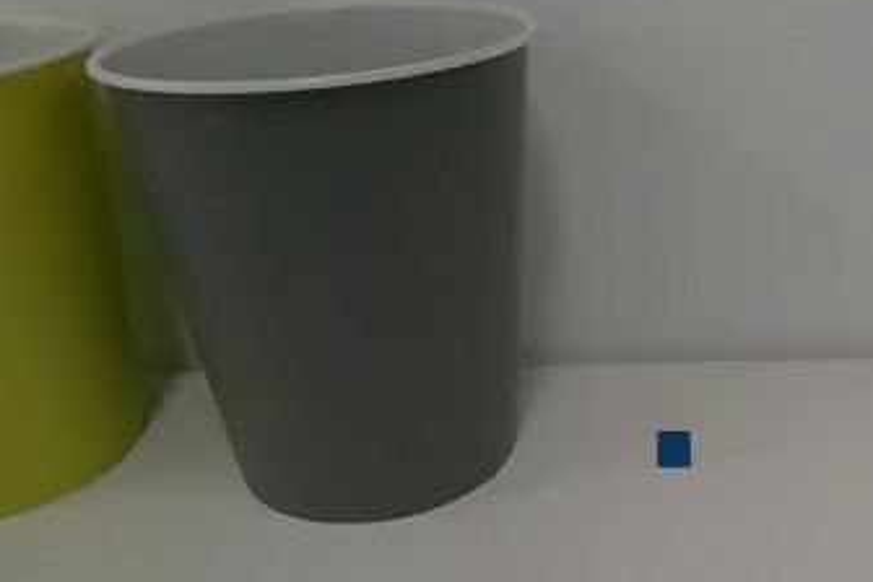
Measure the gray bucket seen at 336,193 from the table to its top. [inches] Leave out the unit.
9.0
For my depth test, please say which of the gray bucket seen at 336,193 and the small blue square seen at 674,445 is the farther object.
small blue square
